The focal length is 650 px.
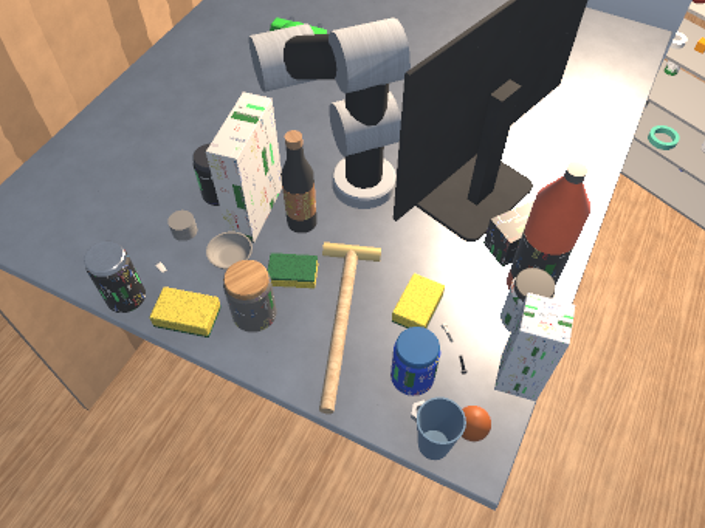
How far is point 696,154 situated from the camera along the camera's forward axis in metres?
2.341

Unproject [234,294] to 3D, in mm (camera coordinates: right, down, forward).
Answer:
(-191, 51, 1057)

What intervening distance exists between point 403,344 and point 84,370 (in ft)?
4.022

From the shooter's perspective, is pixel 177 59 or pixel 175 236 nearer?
pixel 175 236

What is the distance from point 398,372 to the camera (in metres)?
1.031

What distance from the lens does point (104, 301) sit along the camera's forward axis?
1165 millimetres

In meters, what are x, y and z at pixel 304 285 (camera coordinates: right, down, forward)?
(-0.088, 0.040, 1.198)

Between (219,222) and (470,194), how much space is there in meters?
0.506

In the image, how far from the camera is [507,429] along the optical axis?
1.048 meters

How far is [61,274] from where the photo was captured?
1224 millimetres

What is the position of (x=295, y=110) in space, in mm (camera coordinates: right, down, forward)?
(-130, -349, 1484)

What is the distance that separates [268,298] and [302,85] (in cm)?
64.8

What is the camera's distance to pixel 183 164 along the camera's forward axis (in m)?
1.386

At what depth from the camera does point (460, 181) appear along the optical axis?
1.346m

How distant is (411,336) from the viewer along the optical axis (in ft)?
3.337

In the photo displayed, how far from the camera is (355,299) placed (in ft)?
3.912

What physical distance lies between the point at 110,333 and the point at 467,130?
1292mm

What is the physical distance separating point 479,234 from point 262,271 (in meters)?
0.446

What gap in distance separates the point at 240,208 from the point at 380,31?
395 millimetres
